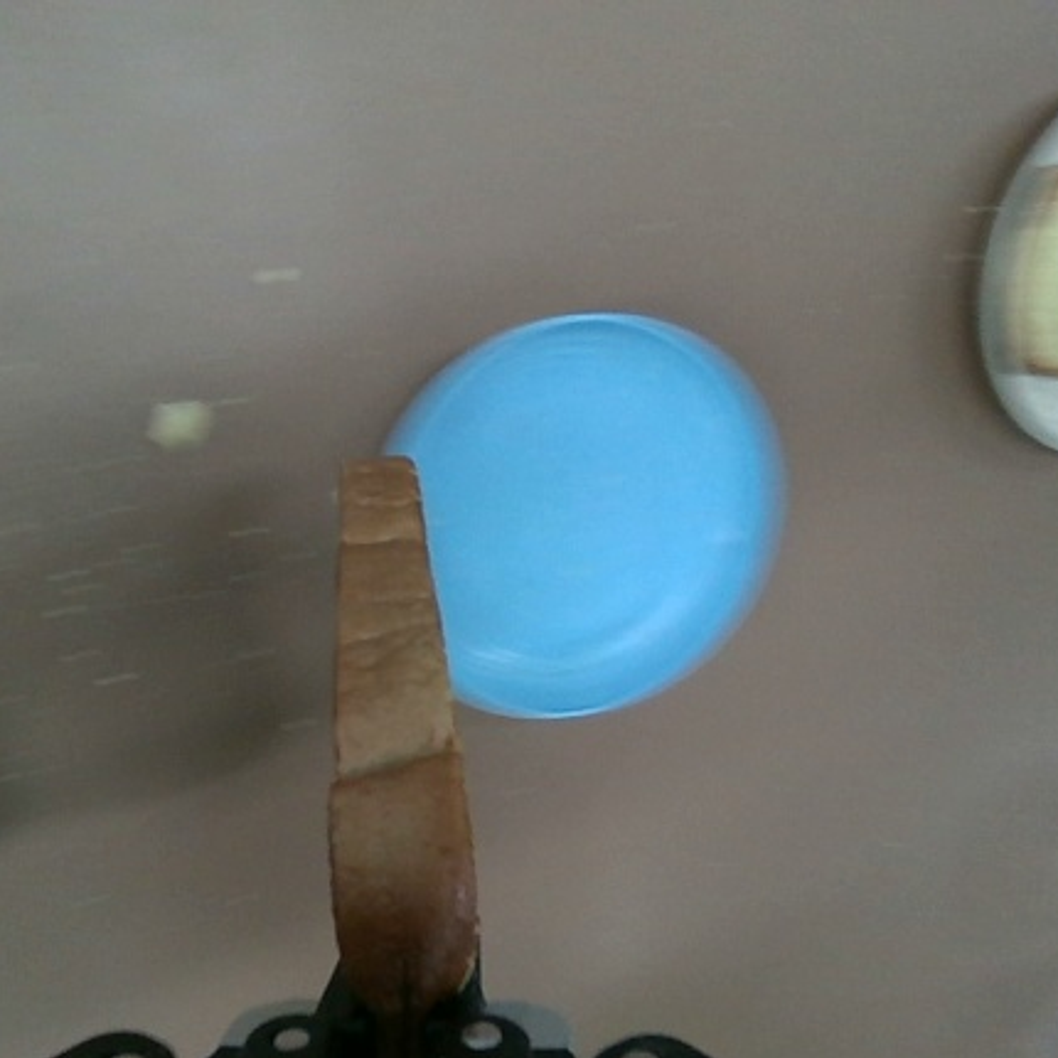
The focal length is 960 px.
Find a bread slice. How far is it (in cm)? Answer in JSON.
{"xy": [402, 859], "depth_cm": 12.1}
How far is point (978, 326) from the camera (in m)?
0.50
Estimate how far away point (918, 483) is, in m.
0.53
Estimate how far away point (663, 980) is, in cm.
60.8
